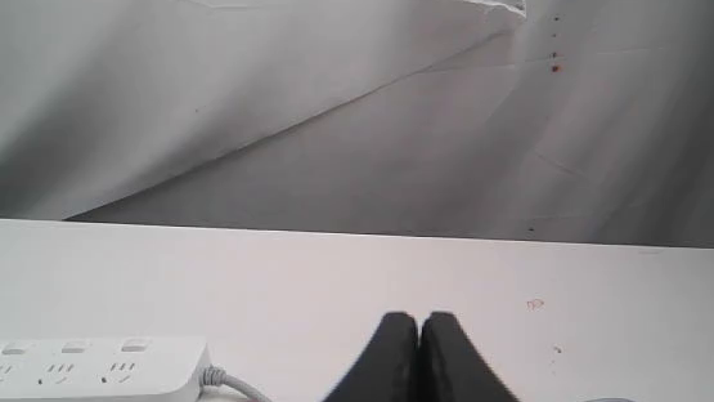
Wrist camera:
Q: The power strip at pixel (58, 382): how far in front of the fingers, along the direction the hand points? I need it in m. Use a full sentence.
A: To be level with the power strip at pixel (58, 382), the gripper must still advance 0.253 metres.
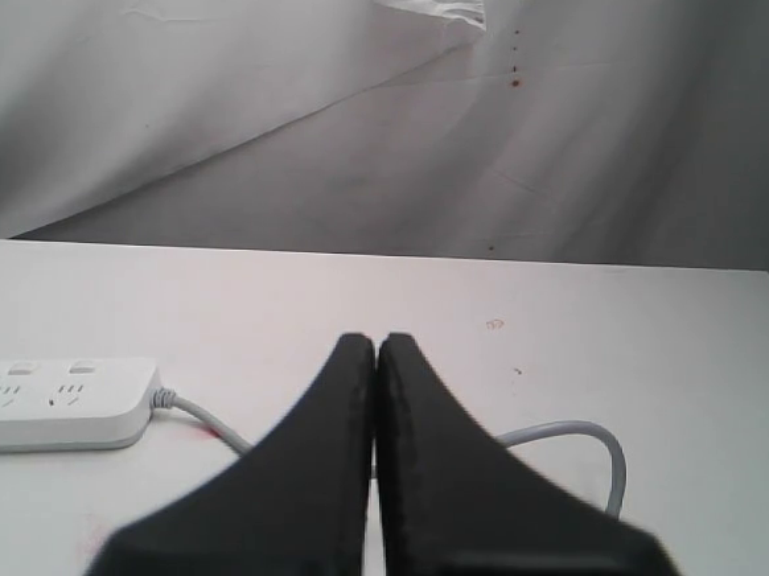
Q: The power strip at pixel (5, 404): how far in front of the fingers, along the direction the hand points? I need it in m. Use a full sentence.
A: To be level with the power strip at pixel (5, 404), the gripper must still advance 0.252 metres.
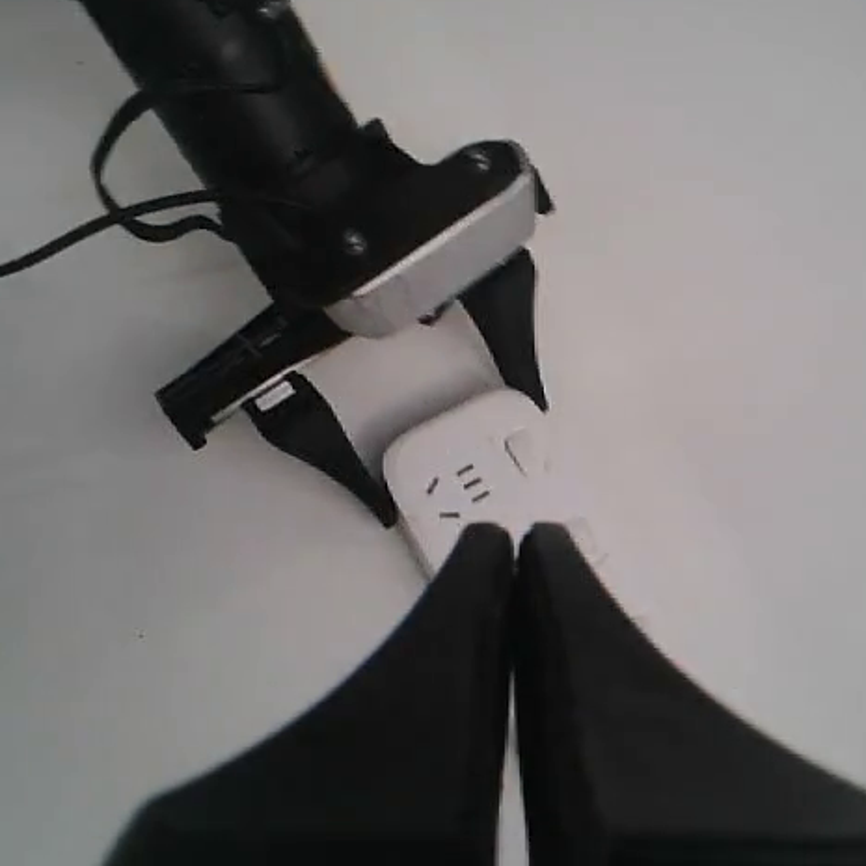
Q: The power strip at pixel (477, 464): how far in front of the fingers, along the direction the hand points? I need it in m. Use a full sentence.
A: To be level with the power strip at pixel (477, 464), the gripper must still advance 0.222 metres.
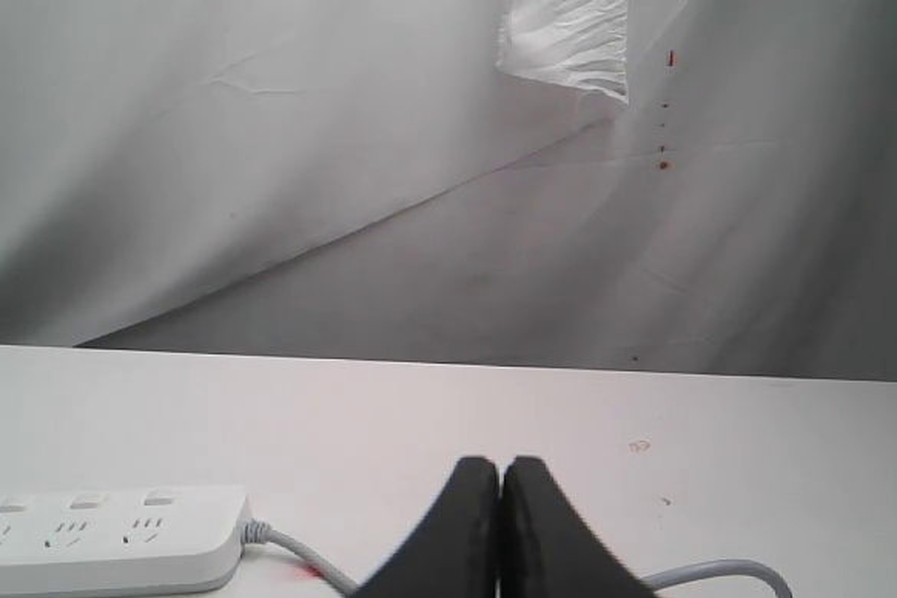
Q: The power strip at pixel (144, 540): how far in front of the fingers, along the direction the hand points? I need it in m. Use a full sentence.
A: To be level with the power strip at pixel (144, 540), the gripper must still advance 0.257 metres.
